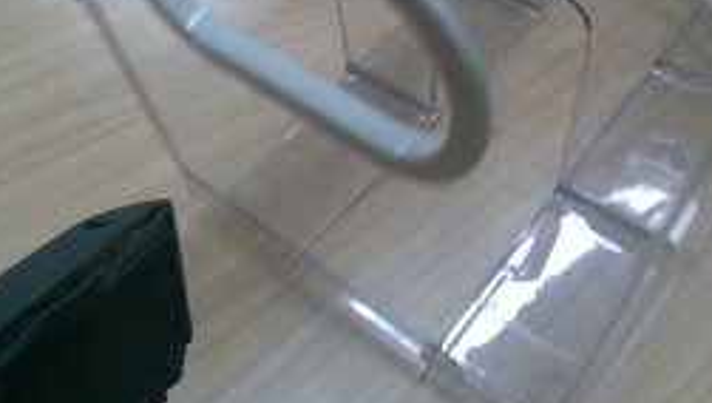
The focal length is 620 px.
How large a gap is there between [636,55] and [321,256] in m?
0.16

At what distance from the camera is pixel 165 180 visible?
23.2cm

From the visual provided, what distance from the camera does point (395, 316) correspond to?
0.628 ft

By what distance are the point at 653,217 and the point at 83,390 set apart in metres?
0.19

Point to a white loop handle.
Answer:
(319, 61)

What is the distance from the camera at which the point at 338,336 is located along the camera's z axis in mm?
190

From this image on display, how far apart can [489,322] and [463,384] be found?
0.071 feet

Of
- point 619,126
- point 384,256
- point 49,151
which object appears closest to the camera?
point 384,256

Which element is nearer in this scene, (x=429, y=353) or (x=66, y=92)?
(x=429, y=353)

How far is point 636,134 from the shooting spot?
22.2 centimetres

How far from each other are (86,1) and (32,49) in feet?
0.11

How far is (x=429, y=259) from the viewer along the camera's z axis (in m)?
0.20

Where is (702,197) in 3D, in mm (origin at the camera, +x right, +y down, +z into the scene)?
(123, -2, 203)

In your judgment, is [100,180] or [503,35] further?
[503,35]

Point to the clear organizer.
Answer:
[588, 214]

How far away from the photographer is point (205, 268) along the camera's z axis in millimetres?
209

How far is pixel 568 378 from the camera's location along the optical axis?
0.568 feet

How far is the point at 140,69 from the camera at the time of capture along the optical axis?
10.53 inches

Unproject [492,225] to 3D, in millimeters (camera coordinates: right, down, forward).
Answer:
(47, 8, 206)
